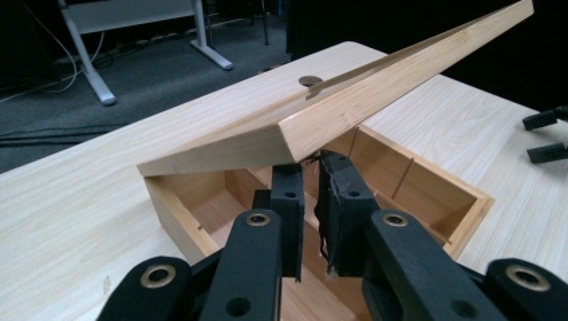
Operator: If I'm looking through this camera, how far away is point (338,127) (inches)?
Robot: 3.6
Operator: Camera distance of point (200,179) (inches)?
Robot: 11.9
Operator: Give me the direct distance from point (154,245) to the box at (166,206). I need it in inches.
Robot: 3.0
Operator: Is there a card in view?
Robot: nope
